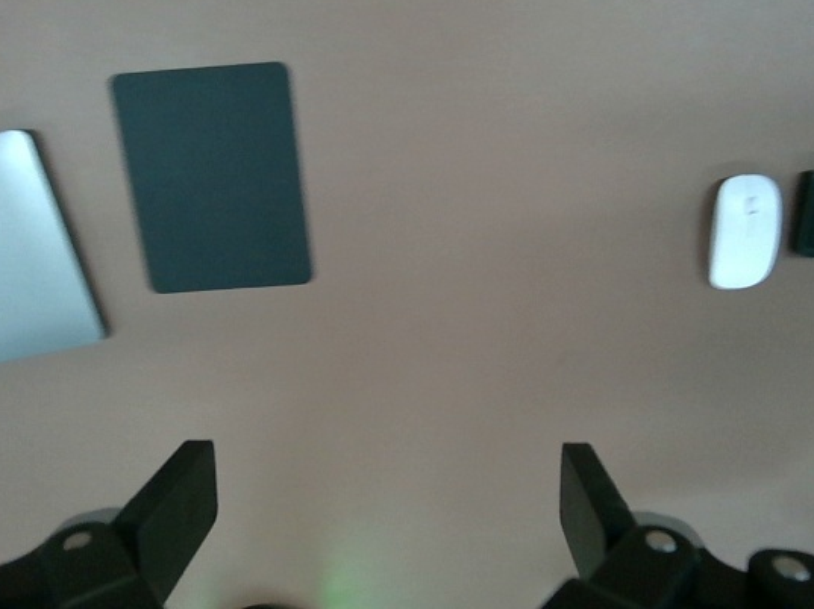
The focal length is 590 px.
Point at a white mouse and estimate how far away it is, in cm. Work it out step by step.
Pixel: (748, 214)
Edge pixels: (741, 288), (751, 175)
Apparent size = sqrt((751 - 741)^2 + (288 - 175)^2) = 113 px
Actual size ≈ 10.9 cm
Depth = focal length * actual size / apparent size = 590 * 10.9 / 113 = 56.9 cm
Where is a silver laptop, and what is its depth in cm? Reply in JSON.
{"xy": [14, 299], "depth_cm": 56.7}
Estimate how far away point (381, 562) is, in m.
0.670
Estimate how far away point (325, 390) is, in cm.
60.9
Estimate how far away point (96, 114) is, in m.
0.529
